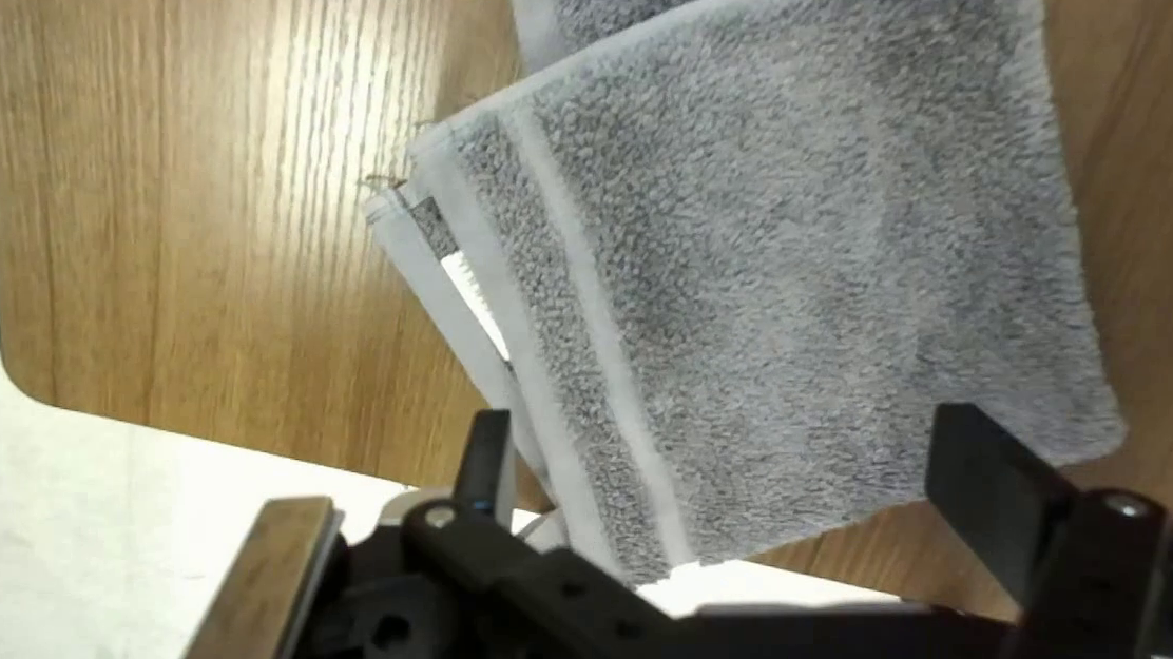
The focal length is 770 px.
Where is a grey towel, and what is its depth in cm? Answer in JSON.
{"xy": [755, 202], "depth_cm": 23.1}
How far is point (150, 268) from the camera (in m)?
0.260
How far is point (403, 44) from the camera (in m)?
0.225
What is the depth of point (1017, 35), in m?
0.212
